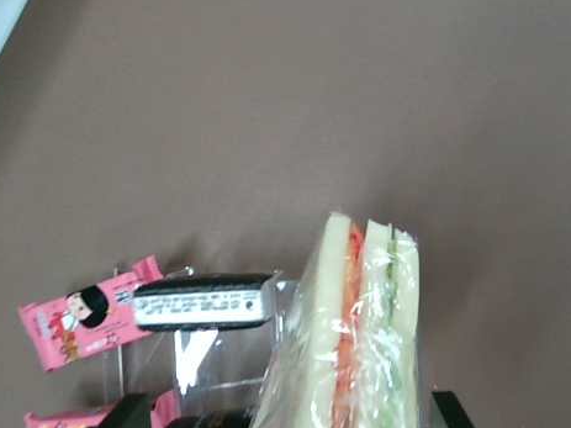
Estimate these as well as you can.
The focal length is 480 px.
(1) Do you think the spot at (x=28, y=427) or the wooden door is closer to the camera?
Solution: Wooden door not found
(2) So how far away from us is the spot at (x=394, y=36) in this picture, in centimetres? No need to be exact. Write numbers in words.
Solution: Forty centimetres
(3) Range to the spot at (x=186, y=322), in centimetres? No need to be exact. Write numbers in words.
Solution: Twenty-seven centimetres
